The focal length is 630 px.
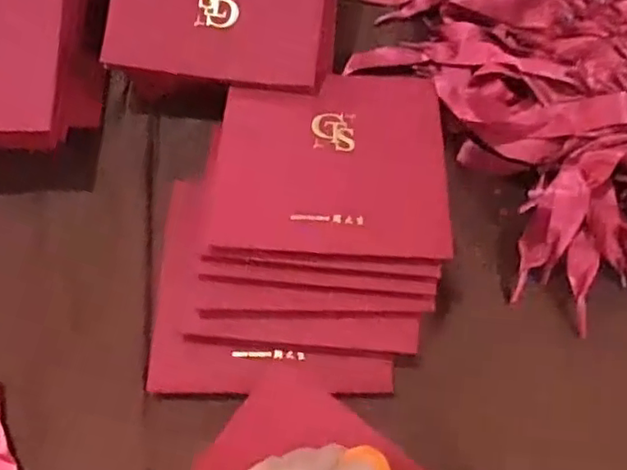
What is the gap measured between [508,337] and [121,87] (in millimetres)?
316

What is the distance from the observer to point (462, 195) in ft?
1.37

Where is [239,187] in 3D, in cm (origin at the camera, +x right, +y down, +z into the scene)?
(-4.4, -2.8, 37.3)

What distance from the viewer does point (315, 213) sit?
365mm

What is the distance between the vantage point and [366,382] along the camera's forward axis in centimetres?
35.7

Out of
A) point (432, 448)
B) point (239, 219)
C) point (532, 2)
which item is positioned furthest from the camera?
point (532, 2)

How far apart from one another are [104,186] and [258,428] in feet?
0.64

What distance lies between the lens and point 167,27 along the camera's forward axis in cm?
41.6

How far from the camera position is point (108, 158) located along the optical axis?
16.99 inches

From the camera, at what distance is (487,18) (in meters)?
0.46

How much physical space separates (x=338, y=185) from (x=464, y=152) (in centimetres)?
10.3

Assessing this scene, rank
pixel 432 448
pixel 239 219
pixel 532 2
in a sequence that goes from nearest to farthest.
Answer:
pixel 239 219 → pixel 432 448 → pixel 532 2

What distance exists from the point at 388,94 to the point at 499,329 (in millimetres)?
168

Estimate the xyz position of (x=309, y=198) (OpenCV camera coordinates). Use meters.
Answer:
(-0.002, -0.022, 0.370)

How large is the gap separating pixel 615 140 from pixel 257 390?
9.94 inches

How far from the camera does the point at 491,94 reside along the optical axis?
0.41 metres

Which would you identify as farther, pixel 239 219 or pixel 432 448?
pixel 432 448

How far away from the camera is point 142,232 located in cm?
41.0

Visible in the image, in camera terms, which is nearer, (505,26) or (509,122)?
(509,122)

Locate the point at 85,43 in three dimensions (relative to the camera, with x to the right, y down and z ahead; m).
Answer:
(-0.156, -0.131, 0.433)

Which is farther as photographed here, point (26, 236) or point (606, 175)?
point (26, 236)

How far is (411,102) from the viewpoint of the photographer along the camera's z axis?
1.338 ft

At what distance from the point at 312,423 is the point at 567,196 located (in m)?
0.20
